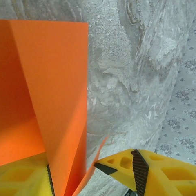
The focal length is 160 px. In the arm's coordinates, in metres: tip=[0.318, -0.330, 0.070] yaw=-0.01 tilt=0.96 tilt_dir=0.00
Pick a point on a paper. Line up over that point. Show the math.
Paper: pixel (24, 81)
Spot straight below the gripper: (38, 126)
Error right in the picture: about -0.008 m
Error up in the picture: about 0.041 m
Picture right, in the arm's axes = (cos(yaw), sin(yaw)) = (cos(-0.01), sin(-0.01)) = (1.000, -0.010)
Picture up, in the arm's axes = (-sin(yaw), cos(yaw)) = (0.010, 1.000)
Move = error right * picture right + error up * picture up = -0.008 * (1.000, -0.010) + 0.041 * (0.010, 1.000) = (-0.008, 0.041) m
New position = tip + move = (0.318, -0.330) + (-0.008, 0.041) = (0.310, -0.289) m
Distance to move = sqrt((-0.008)^2 + 0.041^2) = 0.042 m
Already lined up (within 0.02 m)? 0.042 >= 0.02, so no
